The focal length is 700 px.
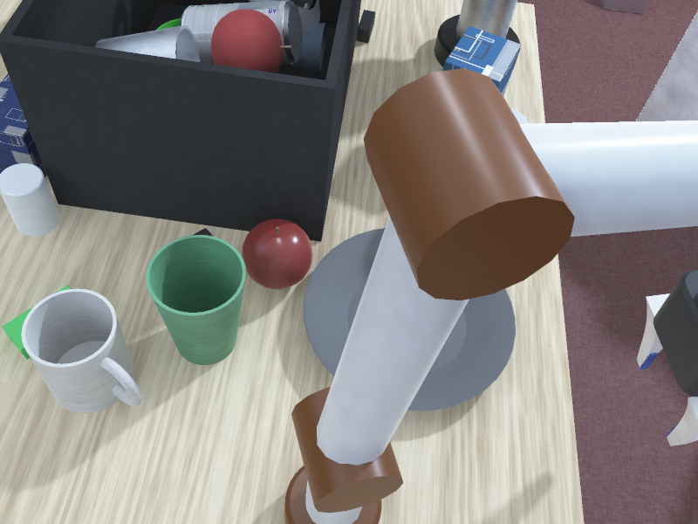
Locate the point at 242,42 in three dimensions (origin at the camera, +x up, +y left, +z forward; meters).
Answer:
(0.210, 0.102, 0.668)

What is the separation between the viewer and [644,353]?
0.617 metres

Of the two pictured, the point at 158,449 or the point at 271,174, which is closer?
the point at 158,449

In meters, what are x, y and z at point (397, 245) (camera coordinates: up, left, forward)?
(0.007, -0.020, 0.290)

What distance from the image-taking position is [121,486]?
24.08 inches

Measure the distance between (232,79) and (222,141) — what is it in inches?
3.14

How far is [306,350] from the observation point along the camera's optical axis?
0.706 meters

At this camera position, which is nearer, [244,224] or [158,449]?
[158,449]

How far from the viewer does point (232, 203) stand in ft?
2.466

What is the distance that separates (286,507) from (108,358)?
197 millimetres

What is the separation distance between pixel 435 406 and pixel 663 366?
103.3cm

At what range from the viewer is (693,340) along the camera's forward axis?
1.592 feet

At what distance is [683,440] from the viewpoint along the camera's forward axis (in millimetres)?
564

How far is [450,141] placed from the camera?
0.252 metres

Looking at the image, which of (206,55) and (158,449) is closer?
(158,449)

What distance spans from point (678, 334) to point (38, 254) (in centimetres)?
62.2

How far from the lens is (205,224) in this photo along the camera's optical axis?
0.788m
